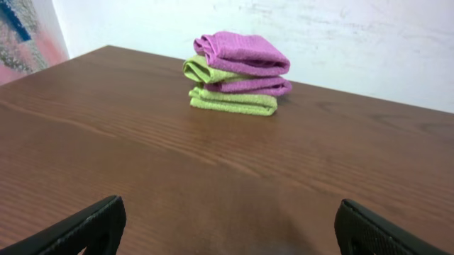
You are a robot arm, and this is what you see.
Would the light-green cloth at pixel (248, 103) need to move right or left in this photo to end up aligned with the gripper?
Options: left | right

left

Is the perpendicular distance from the purple cloth at pixel (242, 54) to the gripper's pointing axis greater than 0.52 in?
Options: Yes | No

Yes

Which direction on screen, down or up, brings the light-green cloth at pixel (248, 103) to the purple cloth at pixel (242, 54)?
Options: up | down

up

